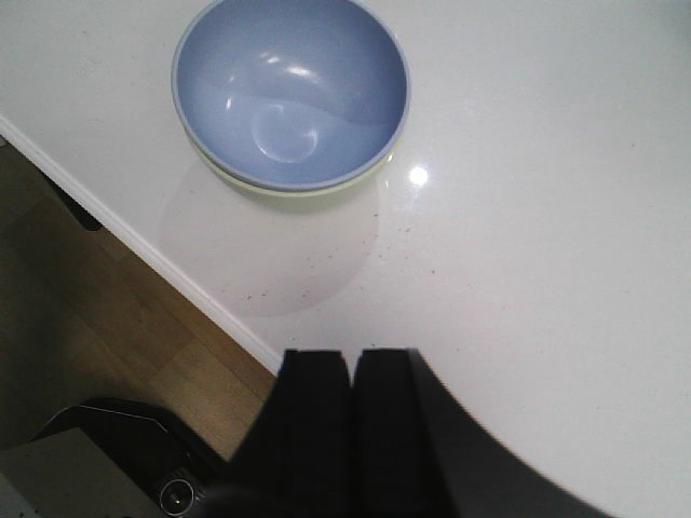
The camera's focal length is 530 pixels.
camera range to the spot at pixel (547,474) (mm):
289
extra depth of the spot at pixel (451,329) over the spot at pixel (307,424) (mm):
231
camera-to-spot at pixel (278,250) distance (mm):
335
